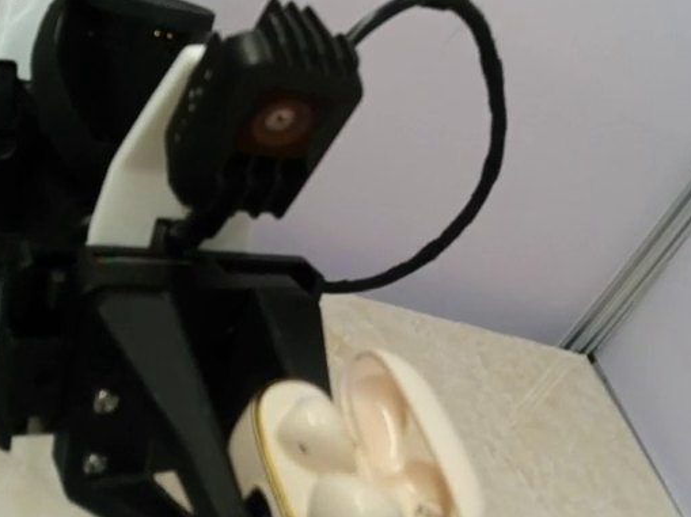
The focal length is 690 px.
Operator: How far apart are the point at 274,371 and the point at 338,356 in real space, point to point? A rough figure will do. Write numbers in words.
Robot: forty-nine centimetres
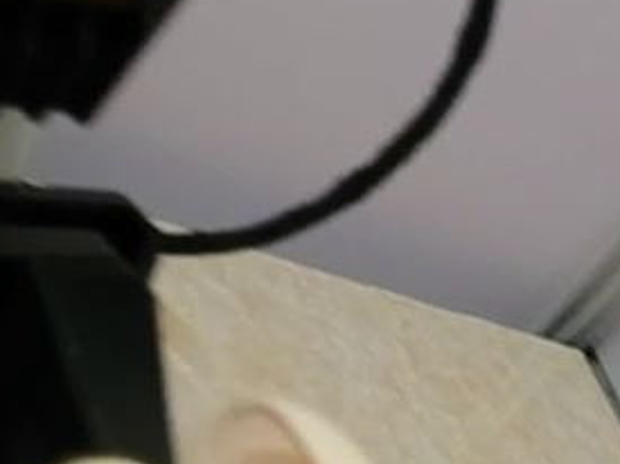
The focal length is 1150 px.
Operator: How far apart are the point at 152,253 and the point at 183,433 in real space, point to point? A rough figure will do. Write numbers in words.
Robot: forty-one centimetres
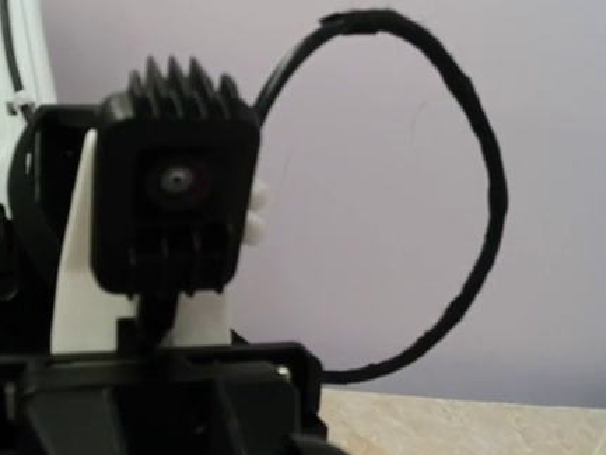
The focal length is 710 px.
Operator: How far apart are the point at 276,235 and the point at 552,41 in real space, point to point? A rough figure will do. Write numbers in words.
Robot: thirty-four centimetres
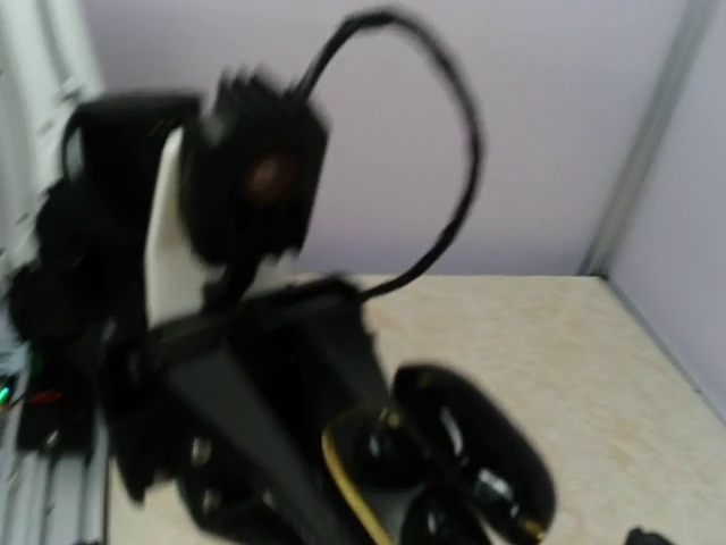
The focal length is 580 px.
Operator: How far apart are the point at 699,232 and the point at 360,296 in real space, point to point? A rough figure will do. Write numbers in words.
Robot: seventy-one centimetres
